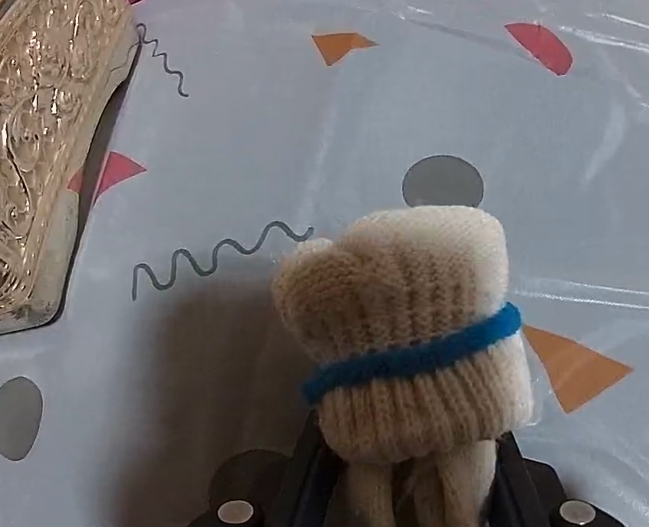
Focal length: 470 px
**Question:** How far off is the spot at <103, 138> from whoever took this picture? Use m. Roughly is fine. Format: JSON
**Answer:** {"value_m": 0.20}

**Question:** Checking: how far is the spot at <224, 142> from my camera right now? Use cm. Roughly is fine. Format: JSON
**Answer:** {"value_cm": 18}

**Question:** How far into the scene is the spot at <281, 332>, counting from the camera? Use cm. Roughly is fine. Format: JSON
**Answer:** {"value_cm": 14}

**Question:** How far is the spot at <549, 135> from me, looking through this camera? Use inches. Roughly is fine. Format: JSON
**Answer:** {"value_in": 6}

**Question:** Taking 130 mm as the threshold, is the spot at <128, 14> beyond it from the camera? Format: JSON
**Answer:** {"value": true}

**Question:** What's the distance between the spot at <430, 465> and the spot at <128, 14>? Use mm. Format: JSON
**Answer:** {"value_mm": 244}

